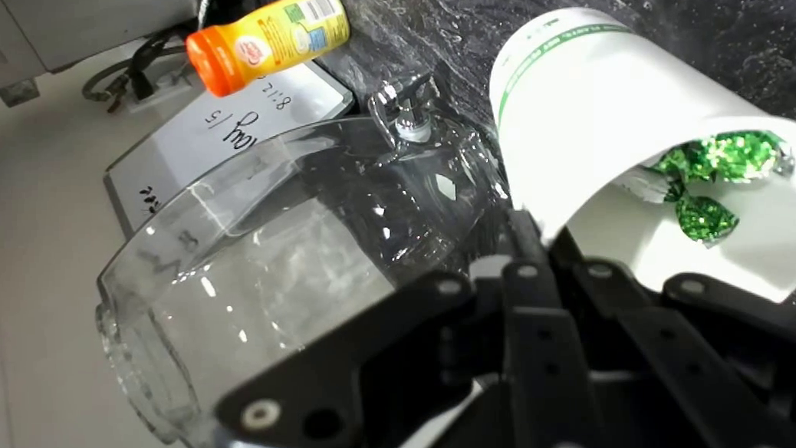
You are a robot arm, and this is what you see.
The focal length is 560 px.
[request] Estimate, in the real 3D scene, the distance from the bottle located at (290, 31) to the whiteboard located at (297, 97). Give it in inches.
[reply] Around 7.1 inches, point to point.
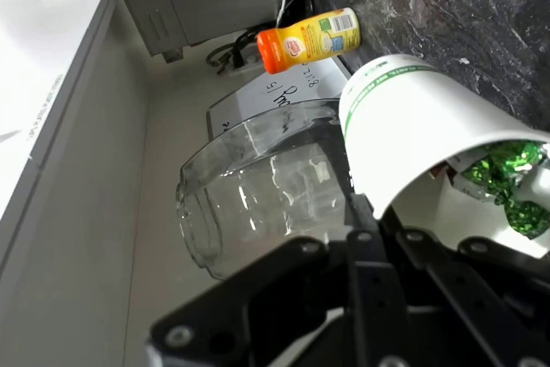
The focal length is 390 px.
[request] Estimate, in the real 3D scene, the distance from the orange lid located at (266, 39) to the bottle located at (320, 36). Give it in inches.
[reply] Around 3.6 inches, point to point.
